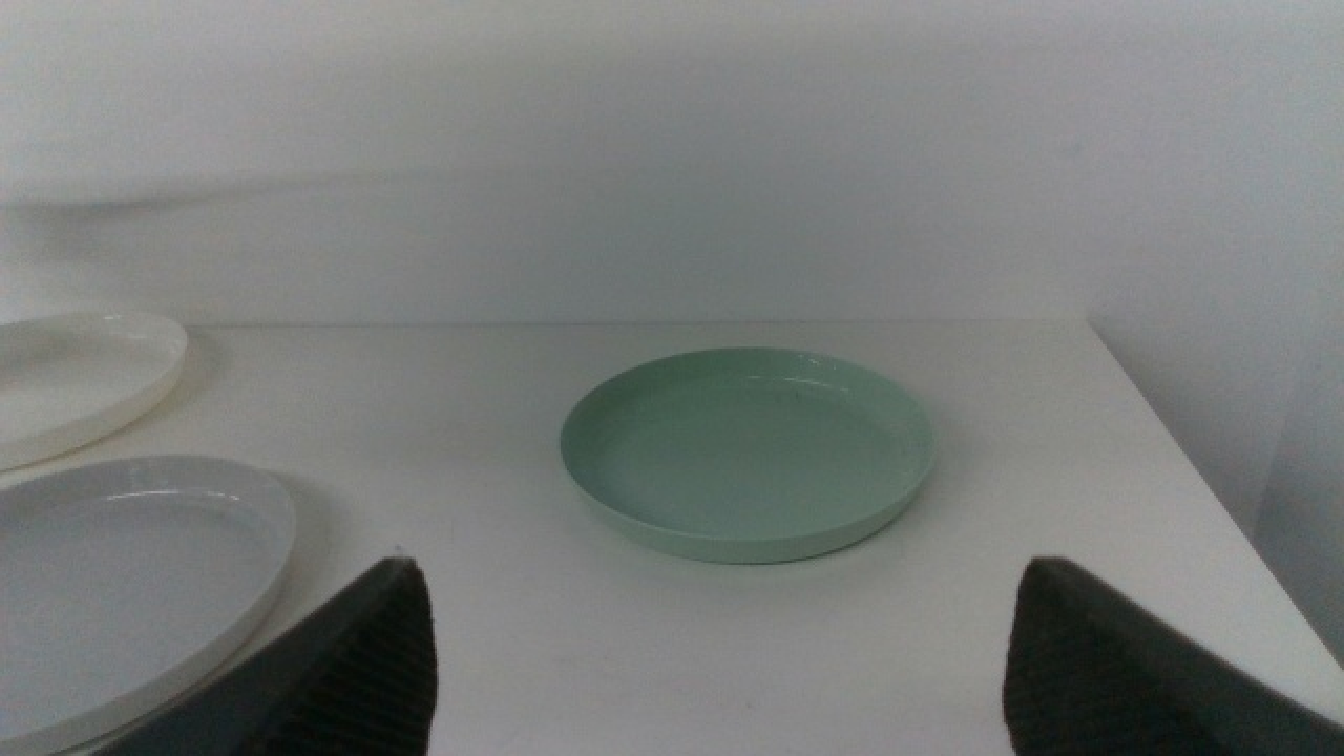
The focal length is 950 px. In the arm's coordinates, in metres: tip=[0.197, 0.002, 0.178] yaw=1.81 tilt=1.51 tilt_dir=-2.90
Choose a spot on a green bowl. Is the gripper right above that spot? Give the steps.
Green bowl: at (748, 452)
Where the gripper would land: below the picture
Error right in the picture ≈ 0.028 m
Error up in the picture ≈ 0.341 m
Picture right, in the arm's axes = (cos(yaw), sin(yaw)) = (cos(1.81), sin(1.81)) = (-0.237, 0.972)
Picture up, in the arm's axes = (-sin(yaw), cos(yaw)) = (-0.972, -0.237)
Move = error right × picture right + error up × picture up = 0.028 × (-0.237, 0.972) + 0.341 × (-0.972, -0.237) = (-0.338, -0.054) m
New position = tip + move = (0.197, 0.002) + (-0.338, -0.054) = (-0.141, -0.052) m
Distance to move = √((-0.338)² + (-0.054)²) = 0.342 m
Lined up (within 0.02 m)? 0.342 ≥ 0.02, so no
